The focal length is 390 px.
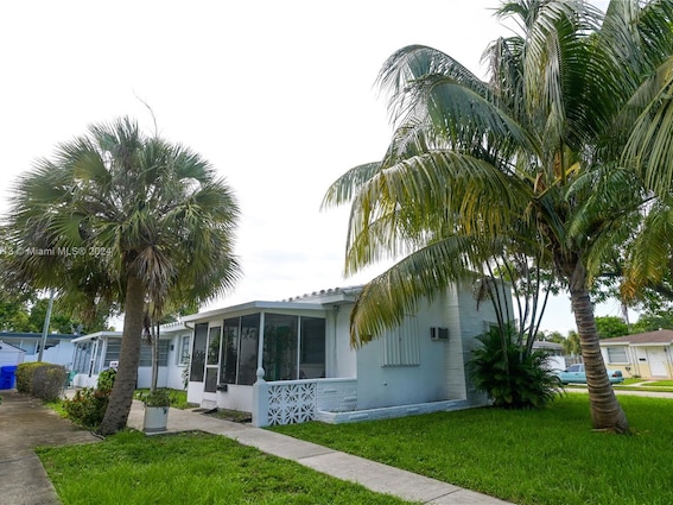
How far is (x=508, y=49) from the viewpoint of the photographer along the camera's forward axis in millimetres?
7476

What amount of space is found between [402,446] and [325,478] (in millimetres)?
2006

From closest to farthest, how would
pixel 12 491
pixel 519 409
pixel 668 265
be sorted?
pixel 12 491, pixel 668 265, pixel 519 409

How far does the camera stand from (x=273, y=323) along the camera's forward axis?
1021 centimetres

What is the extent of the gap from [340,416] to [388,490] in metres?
4.36

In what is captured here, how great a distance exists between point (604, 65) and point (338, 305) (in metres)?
7.41

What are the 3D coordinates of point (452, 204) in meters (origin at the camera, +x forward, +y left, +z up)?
(6.05, -1.80, 0.73)

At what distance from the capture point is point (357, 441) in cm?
688

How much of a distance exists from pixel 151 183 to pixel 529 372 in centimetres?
1024

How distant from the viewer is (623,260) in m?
10.3

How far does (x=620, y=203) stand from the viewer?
6.29m

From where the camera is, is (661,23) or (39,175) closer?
(661,23)

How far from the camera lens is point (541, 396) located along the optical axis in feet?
33.5

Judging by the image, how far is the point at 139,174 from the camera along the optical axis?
800 centimetres

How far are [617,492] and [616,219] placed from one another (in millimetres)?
4387

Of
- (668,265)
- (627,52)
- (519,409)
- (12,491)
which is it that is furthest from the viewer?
(519,409)

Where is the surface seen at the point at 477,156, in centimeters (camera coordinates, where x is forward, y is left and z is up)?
(683, -246, 167)

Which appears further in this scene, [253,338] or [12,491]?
[253,338]

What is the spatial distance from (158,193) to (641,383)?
2780 centimetres

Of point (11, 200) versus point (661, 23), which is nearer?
point (661, 23)

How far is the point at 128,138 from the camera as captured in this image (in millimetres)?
8080

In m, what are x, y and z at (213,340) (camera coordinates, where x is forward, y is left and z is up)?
(12.03, 3.77, -2.69)

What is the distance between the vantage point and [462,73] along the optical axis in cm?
728
